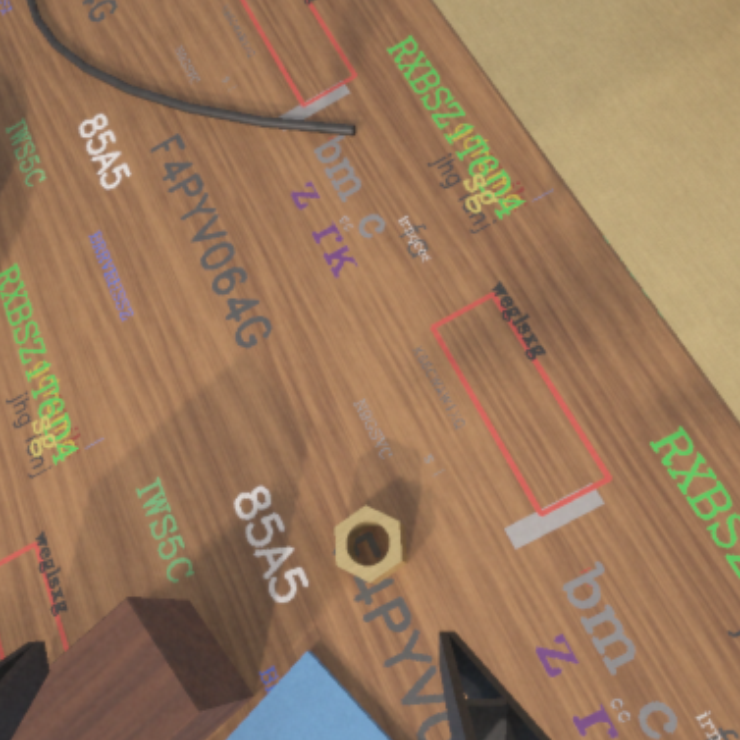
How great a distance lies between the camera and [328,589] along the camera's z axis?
202 mm

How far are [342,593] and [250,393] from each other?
0.240 feet

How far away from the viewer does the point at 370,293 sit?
23.4 centimetres

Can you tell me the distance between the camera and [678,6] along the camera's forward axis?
1.09 m

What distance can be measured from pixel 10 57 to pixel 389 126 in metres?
0.18

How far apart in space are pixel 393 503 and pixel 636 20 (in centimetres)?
113.4

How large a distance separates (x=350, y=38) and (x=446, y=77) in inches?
1.73

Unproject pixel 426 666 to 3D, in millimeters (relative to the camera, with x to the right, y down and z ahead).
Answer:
(16, 84, 189)

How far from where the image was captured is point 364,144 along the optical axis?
0.836 ft

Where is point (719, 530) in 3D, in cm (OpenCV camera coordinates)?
(9.6, 4.4, 18.5)

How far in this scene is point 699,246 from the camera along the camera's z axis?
953mm

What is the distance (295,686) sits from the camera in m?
0.19

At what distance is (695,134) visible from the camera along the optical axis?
39.84 inches

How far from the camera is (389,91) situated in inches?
10.25
